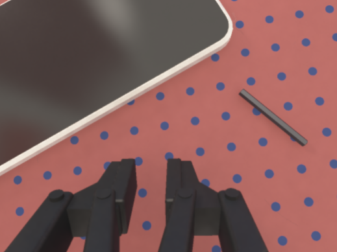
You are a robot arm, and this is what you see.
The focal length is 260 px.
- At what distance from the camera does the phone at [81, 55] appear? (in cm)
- 12.5 cm
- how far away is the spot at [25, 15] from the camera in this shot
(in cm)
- 13.0 cm
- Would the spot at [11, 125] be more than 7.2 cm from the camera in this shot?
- yes
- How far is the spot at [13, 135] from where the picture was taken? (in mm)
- 123 mm
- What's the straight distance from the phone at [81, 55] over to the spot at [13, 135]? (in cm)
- 4.9 cm
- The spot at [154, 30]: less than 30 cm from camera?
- yes
